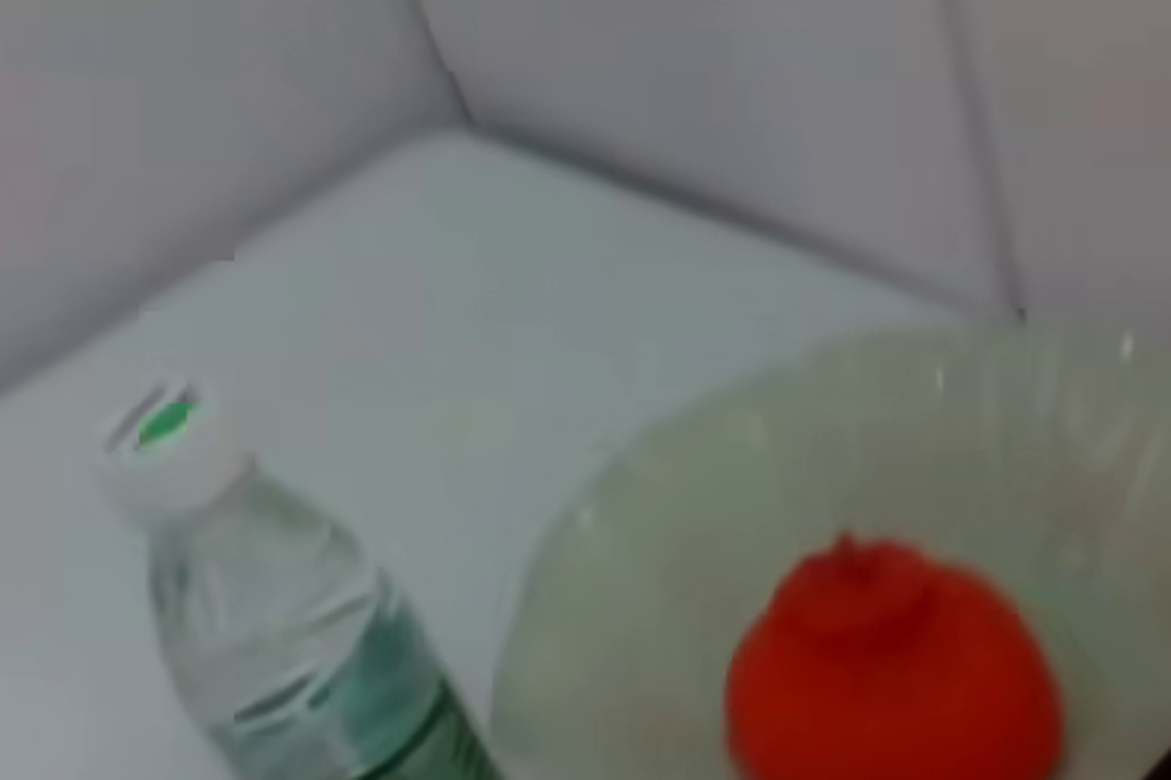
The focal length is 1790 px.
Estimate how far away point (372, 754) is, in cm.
43.5
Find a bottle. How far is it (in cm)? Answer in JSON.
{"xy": [300, 659], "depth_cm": 42.1}
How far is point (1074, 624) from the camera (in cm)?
50.6
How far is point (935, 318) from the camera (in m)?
0.656
